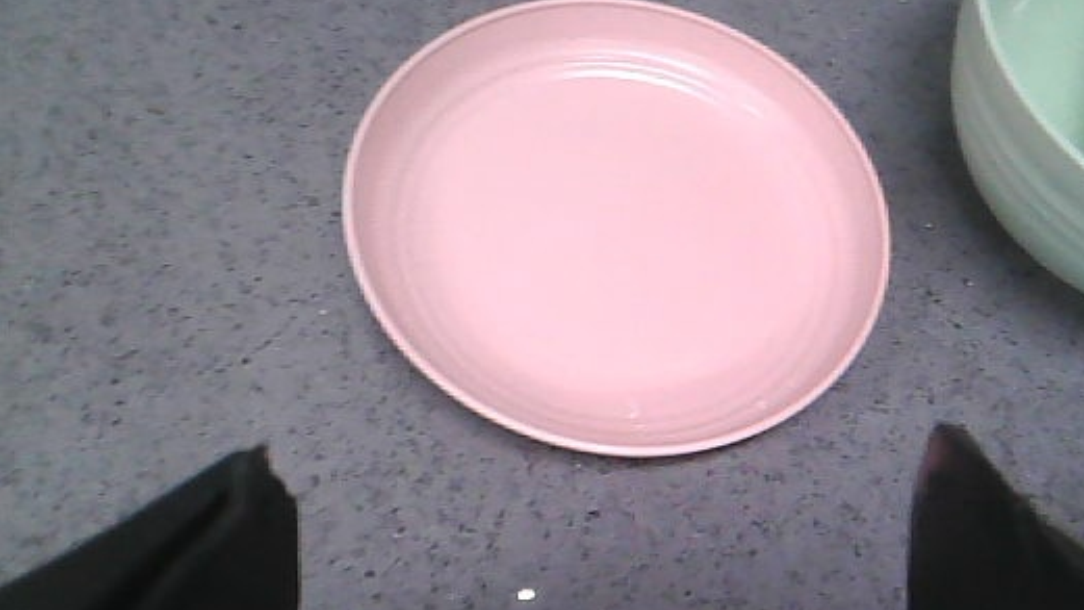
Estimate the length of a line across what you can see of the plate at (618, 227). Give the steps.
Real span: about 19.3 cm
Opposite edges: (344, 226), (887, 226)
Apparent span = 887 - 344 = 543 px
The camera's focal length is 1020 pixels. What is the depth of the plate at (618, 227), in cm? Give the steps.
Depth = focal length * real span / apparent span = 1020 * 19.3 / 543 = 36.3 cm
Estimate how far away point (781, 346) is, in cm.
36.6
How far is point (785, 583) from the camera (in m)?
0.333
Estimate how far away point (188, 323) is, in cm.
35.1
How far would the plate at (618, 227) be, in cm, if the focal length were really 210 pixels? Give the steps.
Depth = focal length * real span / apparent span = 210 * 19.3 / 543 = 7.5 cm
